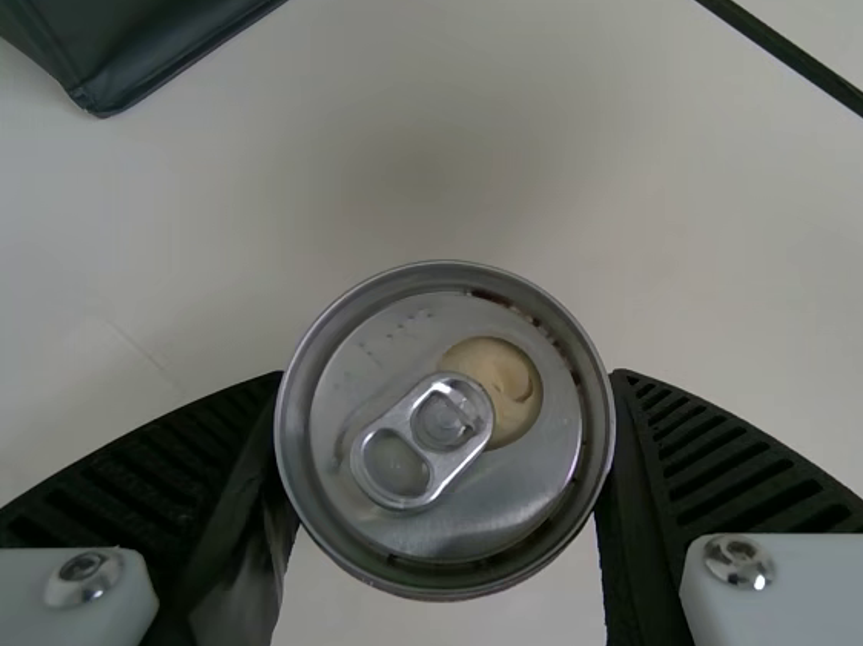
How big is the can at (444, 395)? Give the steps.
True span ≈ 5.7 cm
Edges: (444, 261), (444, 599)
Apparent span = 599 − 261 = 338 px
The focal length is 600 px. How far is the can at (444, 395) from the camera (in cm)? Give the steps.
Depth = focal length × true span / apparent span = 600 × 5.7 / 338 = 10.1 cm
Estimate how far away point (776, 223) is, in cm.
30.6
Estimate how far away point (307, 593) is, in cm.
22.7
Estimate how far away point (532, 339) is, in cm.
10.8
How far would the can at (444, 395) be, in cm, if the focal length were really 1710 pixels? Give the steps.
Depth = focal length × true span / apparent span = 1710 × 5.7 / 338 = 28.8 cm
